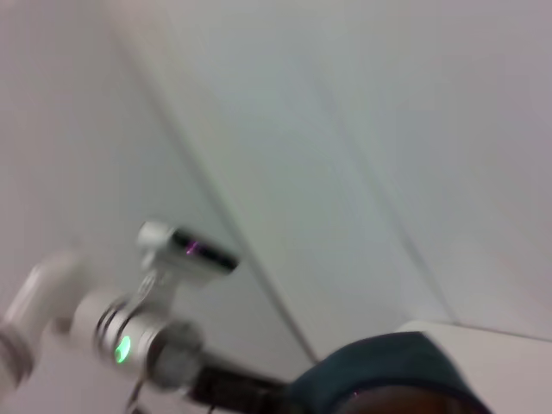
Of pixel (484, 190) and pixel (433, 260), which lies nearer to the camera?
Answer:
Pixel (484, 190)
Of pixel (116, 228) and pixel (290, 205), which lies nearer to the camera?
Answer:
Pixel (290, 205)
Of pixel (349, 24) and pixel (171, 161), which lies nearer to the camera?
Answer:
Pixel (349, 24)
